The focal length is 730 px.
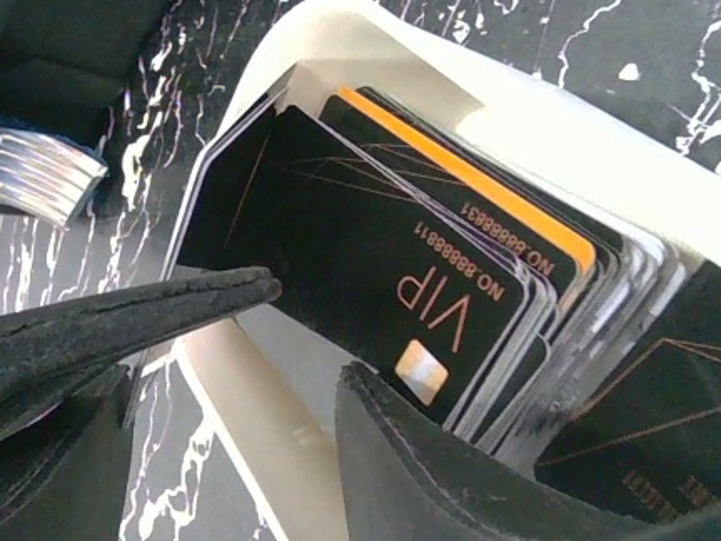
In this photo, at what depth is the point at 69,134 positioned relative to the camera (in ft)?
1.372

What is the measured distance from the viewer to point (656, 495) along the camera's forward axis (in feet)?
0.420

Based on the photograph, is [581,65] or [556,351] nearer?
[556,351]

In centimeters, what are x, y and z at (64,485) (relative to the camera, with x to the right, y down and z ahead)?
(-3.7, 2.7, 8.5)

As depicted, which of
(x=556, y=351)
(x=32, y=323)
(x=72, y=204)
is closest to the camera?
(x=32, y=323)

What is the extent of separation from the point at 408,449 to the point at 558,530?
3.0cm

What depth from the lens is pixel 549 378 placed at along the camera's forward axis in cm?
12.9

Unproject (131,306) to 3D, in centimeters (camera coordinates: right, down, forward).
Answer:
(-3.0, 0.5, 9.3)

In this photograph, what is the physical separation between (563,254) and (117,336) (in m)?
0.078

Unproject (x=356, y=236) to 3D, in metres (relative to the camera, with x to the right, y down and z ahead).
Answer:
(-0.001, -0.007, 0.156)

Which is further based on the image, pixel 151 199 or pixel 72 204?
pixel 72 204

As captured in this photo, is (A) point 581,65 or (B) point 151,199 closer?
(A) point 581,65

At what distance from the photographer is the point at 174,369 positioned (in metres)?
0.348

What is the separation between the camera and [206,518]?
0.314 metres

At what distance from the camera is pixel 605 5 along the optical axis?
20.3 centimetres

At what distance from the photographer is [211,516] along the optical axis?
31.1cm

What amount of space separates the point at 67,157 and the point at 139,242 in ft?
0.220

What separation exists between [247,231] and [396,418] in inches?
3.10

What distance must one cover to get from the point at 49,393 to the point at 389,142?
0.092m

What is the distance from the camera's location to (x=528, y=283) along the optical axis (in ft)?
0.427

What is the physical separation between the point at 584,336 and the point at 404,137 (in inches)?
2.17

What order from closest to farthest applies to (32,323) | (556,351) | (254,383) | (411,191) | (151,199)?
(32,323) < (556,351) < (411,191) < (254,383) < (151,199)

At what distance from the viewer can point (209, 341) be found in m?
0.187
